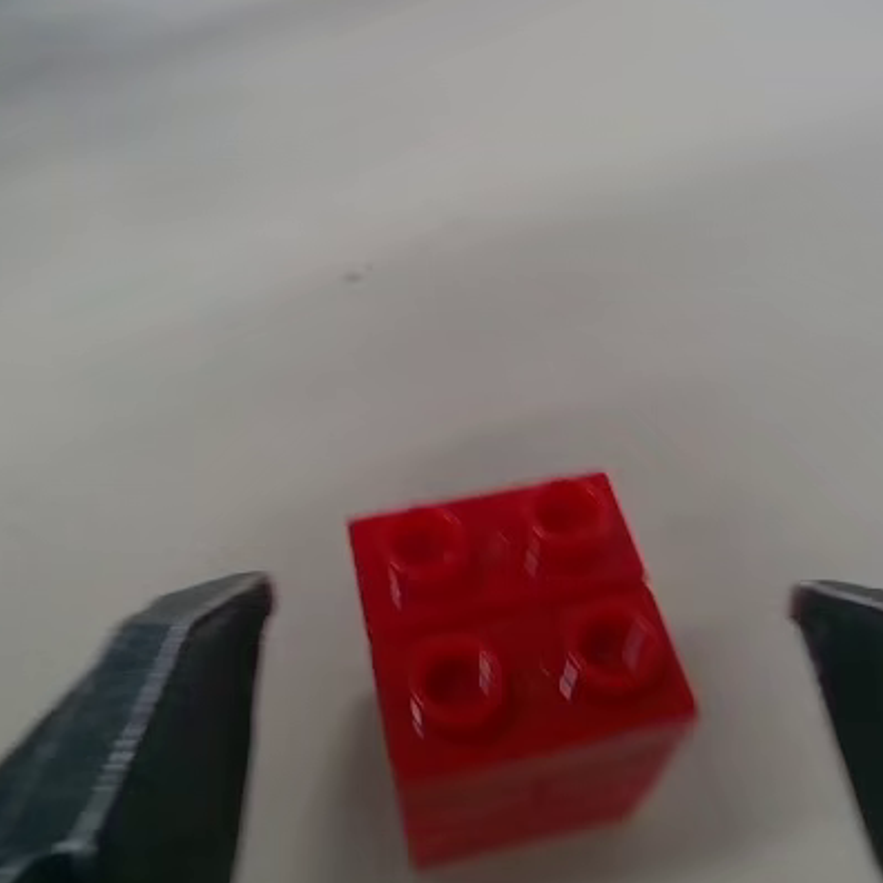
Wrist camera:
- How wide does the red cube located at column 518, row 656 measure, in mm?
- Roughly 32mm
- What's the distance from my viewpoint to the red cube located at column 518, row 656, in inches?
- Roughly 3.8in
